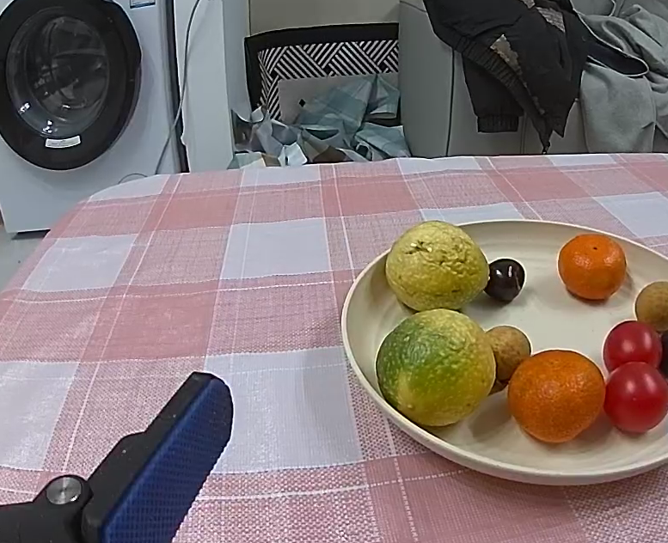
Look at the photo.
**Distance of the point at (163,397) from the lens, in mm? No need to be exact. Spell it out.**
Two hundred forty-five millimetres.

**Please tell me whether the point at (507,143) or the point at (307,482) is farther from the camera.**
The point at (507,143).

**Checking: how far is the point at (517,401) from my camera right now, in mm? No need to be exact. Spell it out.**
One hundred ninety-five millimetres.

